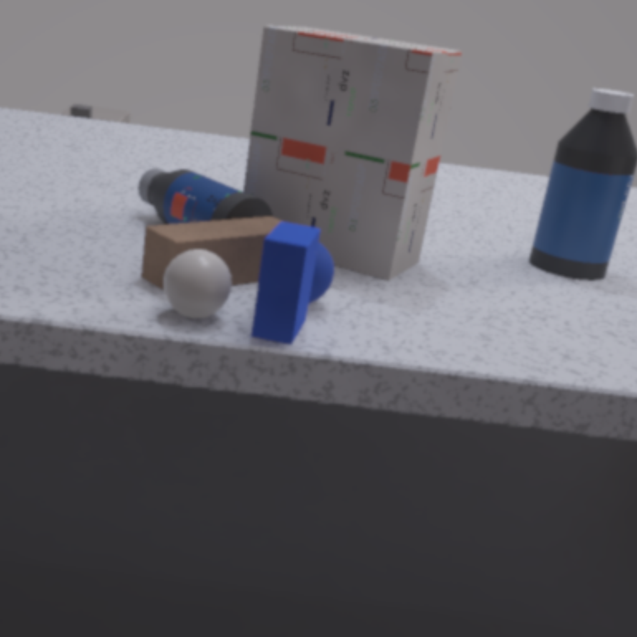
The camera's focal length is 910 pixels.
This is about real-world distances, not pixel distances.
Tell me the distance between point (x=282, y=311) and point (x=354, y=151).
Roughly 18.2 cm.
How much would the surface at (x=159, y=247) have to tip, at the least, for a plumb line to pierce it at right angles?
Roughly 90 degrees.
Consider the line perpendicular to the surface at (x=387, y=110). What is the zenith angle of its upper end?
Roughly 90 degrees.
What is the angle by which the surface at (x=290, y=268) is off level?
Roughly 90 degrees.
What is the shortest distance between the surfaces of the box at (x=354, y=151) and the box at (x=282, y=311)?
Roughly 12.2 cm.
